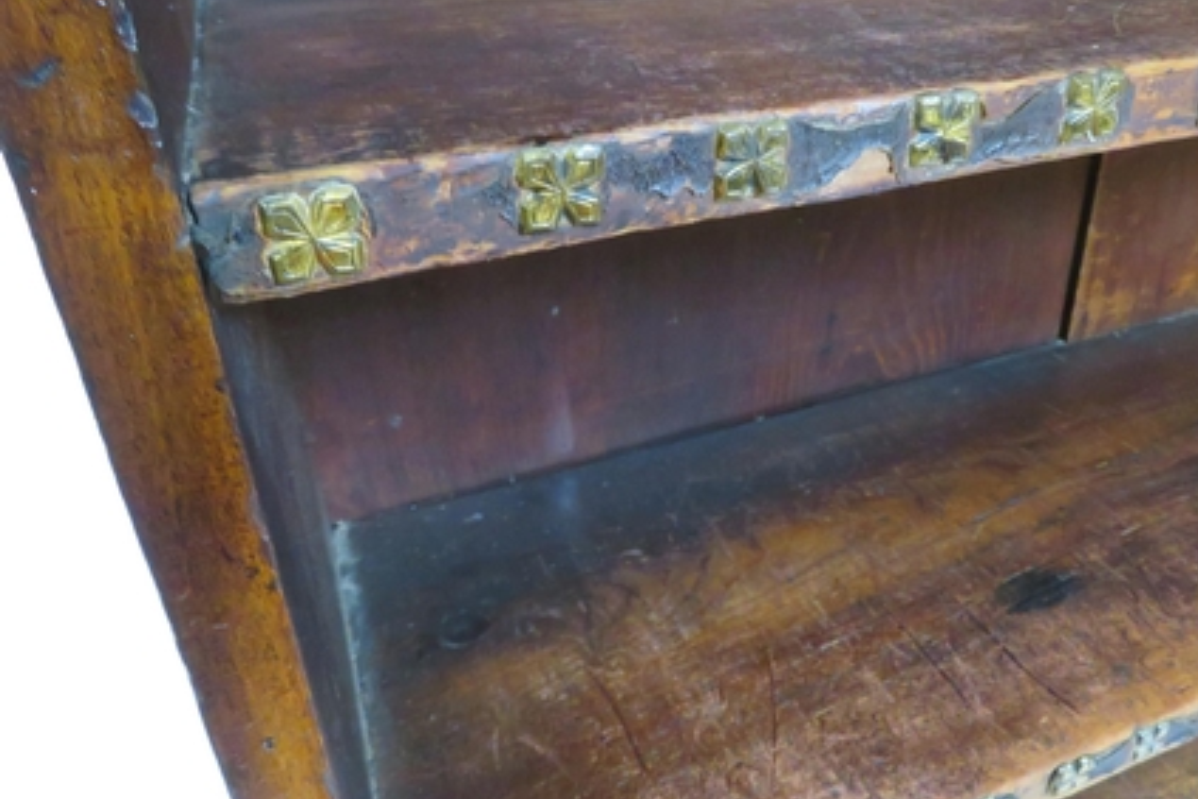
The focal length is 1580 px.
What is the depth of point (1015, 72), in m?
0.424
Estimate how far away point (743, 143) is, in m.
0.391
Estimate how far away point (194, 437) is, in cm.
35.5
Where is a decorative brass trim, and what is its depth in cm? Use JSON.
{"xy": [312, 233], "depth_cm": 35.3}
